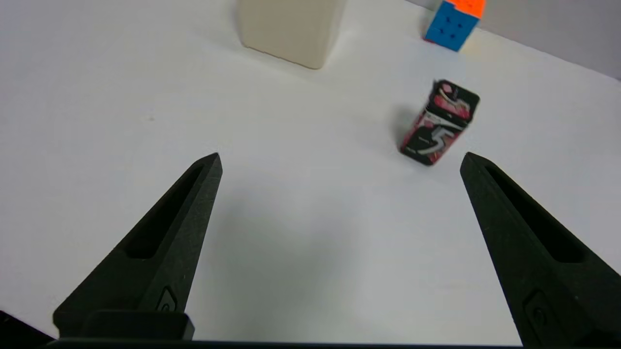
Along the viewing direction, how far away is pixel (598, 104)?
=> 43.3 cm
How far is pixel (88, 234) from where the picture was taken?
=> 27.0 cm
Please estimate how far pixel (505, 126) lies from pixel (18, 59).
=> 57.4 cm
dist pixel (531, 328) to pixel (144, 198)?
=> 30.1 cm
